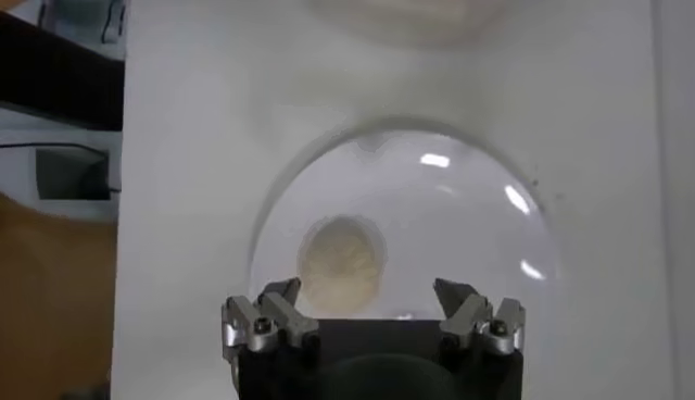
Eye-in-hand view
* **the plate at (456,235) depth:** 36.7 centimeters.
